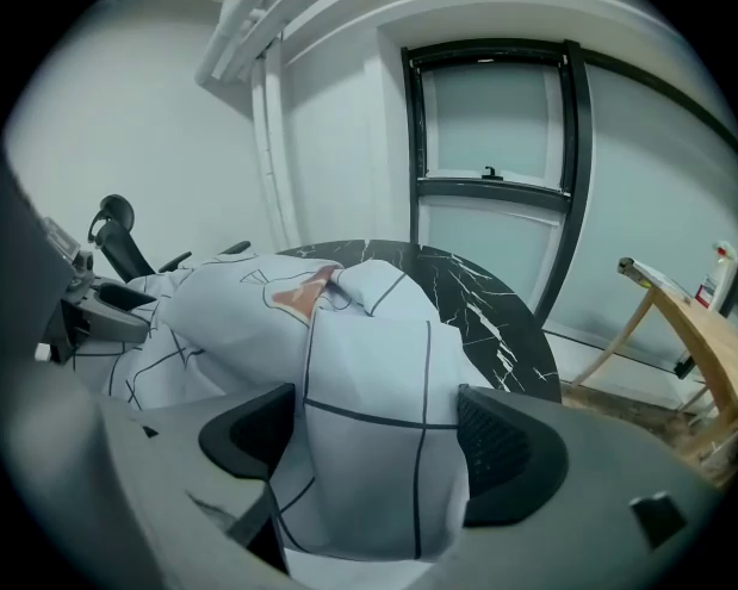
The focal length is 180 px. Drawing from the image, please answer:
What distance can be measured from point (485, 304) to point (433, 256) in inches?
8.44

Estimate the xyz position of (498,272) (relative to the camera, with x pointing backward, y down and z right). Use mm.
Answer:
(-971, -143, 810)

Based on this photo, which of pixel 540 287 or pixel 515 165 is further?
pixel 540 287

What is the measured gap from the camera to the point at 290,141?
2.995 ft

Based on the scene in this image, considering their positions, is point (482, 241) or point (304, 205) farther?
point (304, 205)

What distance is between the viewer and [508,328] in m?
0.197

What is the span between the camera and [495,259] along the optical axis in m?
0.946

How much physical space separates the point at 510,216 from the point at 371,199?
76.7cm

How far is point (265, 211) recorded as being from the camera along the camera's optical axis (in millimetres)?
1271

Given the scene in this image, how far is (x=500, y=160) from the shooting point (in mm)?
682

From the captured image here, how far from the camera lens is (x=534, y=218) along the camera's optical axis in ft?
2.310

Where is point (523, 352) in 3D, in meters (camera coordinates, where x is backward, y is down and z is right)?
(-0.162, 0.065, 0.177)

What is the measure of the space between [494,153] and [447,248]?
2.054 feet

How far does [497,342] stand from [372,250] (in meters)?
0.404

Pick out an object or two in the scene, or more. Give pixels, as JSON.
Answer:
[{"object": "light wooden table", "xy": [695, 340]}]

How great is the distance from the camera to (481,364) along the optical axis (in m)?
0.161

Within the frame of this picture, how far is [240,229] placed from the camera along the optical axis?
1.159 metres

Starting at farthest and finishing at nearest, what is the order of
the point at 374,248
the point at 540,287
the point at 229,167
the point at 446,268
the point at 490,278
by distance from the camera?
the point at 229,167 → the point at 540,287 → the point at 374,248 → the point at 446,268 → the point at 490,278
